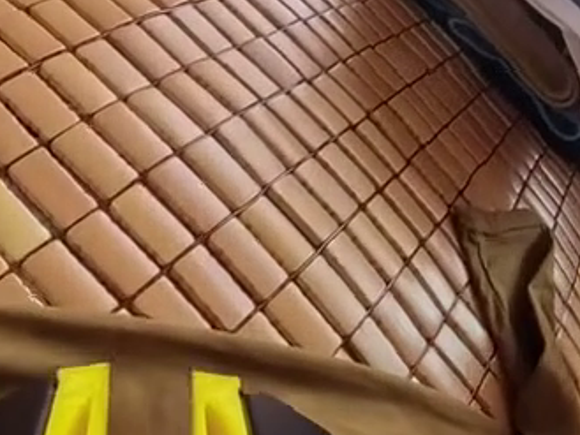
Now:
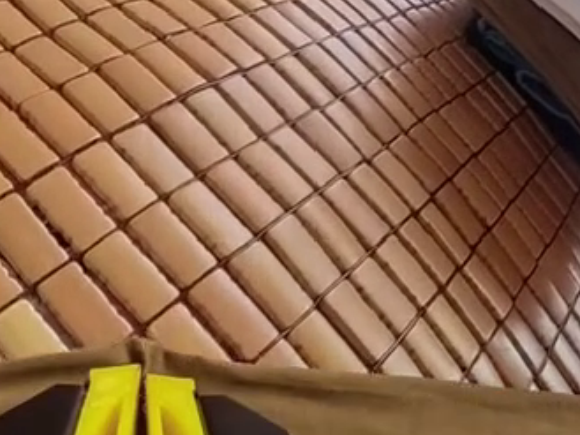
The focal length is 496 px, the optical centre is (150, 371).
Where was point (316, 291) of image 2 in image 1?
[263, 181]
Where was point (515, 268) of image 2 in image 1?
[450, 180]
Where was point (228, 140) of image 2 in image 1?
[179, 56]
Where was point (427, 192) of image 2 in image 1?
[364, 111]
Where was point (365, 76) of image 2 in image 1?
[306, 14]
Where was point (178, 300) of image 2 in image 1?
[138, 181]
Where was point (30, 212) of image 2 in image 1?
[1, 107]
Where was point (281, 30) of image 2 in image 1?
out of view
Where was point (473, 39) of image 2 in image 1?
out of view
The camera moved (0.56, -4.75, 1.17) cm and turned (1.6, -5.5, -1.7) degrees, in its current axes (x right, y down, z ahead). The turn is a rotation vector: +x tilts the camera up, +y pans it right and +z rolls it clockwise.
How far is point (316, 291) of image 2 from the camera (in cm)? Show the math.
Match in image 1: (263, 181)
Lens distortion: too large to triangulate
Estimated depth ≈ 20.7 cm
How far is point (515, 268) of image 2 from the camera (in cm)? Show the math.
Match in image 1: (450, 180)
Lens distortion: too large to triangulate
Estimated depth ≈ 24.1 cm
